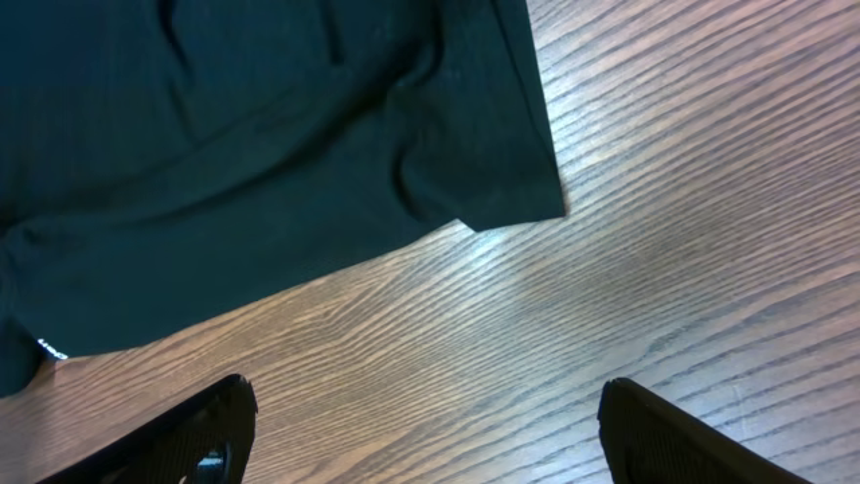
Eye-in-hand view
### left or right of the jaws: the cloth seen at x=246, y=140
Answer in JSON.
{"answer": "left"}

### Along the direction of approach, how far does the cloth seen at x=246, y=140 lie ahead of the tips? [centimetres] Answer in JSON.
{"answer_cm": 21.6}

